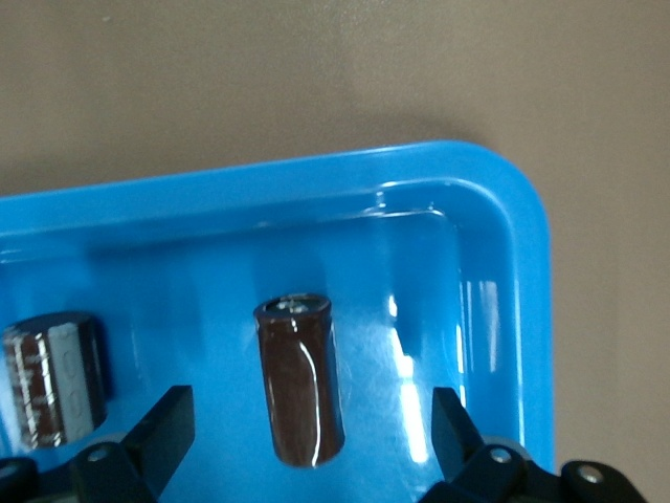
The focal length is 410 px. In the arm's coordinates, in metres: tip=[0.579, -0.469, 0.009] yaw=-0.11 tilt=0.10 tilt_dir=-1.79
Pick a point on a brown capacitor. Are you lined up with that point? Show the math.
Brown capacitor: pixel (300, 379)
Where the gripper would land: (312, 409)
Gap right in the image ≈ -0.003 m
Gap up in the image ≈ 0.020 m
Image right, in the arm's axes = (cos(yaw), sin(yaw)) = (cos(-0.11), sin(-0.11)) = (0.994, -0.110)
Image up, in the arm's axes = (-sin(yaw), cos(yaw)) = (0.110, 0.994)
Move = gap right × image right + gap up × image up = -0.003 × (0.994, -0.110) + 0.020 × (0.110, 0.994) = (-0.001, 0.020) m
Target = tip + move = (0.579, -0.469) + (-0.001, 0.020) = (0.578, -0.449) m
Length of the move = √((-0.001)² + 0.020²) = 0.02002 m
Lined up (within 0.02 m)? 0.02002 ≥ 0.02, so no
